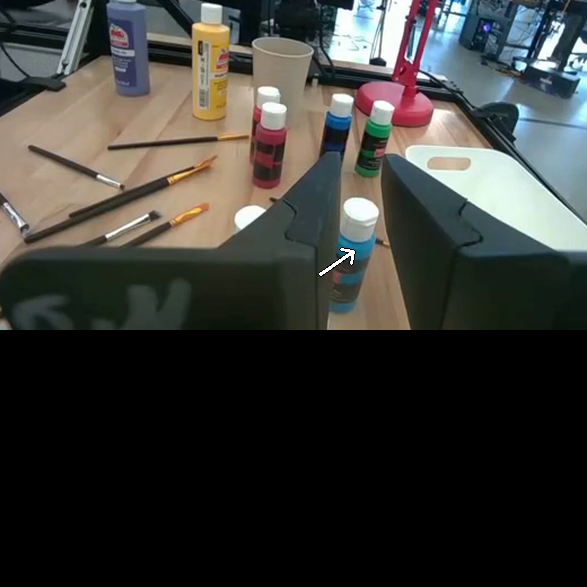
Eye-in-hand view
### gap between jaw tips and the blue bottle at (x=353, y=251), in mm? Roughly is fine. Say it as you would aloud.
one hundred seventy-seven millimetres

